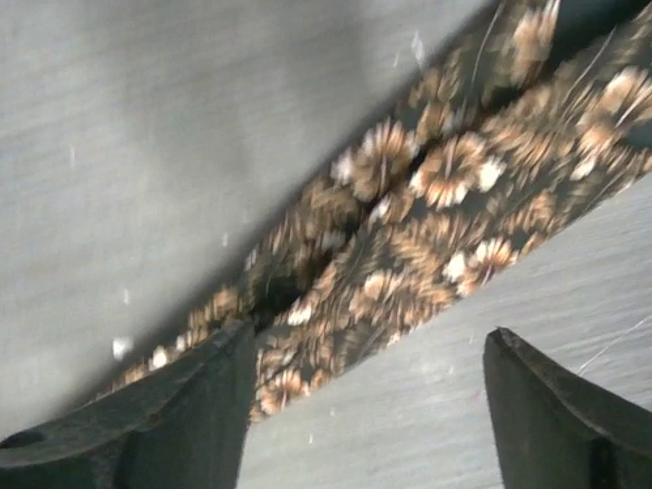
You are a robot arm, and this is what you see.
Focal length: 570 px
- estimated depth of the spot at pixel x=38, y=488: 2in
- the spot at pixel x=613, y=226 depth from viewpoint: 8in
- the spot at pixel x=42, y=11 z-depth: 6in
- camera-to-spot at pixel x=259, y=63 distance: 6in
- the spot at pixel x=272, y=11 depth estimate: 6in
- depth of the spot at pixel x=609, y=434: 3in
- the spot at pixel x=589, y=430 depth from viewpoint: 3in
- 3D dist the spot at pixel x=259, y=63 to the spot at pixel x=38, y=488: 5in
